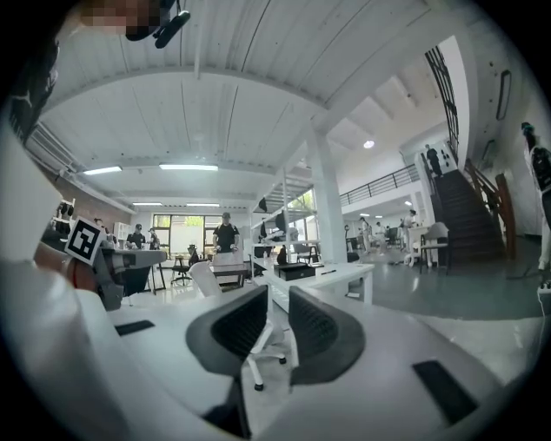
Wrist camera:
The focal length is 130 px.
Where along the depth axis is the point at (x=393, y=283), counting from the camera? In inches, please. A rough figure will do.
59 in from the camera.
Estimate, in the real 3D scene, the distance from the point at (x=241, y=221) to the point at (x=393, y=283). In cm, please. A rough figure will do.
Straight line: 563 cm.
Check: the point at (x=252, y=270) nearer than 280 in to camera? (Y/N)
Y
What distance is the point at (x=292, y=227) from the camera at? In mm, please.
Estimated at 2161 mm.
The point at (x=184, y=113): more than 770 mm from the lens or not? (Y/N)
Y
